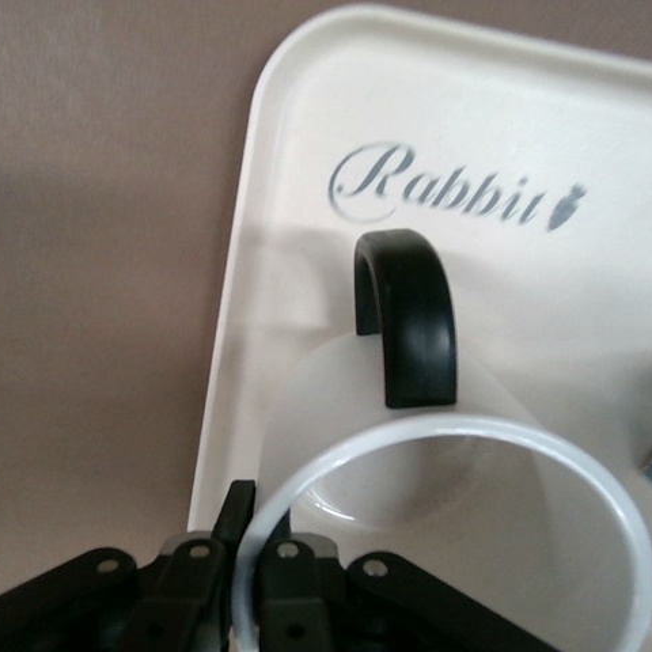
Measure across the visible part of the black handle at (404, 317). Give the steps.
Real span ≈ 4.3 cm
Endpoints: (399, 229), (410, 407)
Span in pixels = √((410 - 399)² + (407 - 229)²) = 178 px
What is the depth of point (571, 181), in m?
0.179
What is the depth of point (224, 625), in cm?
12.0
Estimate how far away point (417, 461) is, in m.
0.192
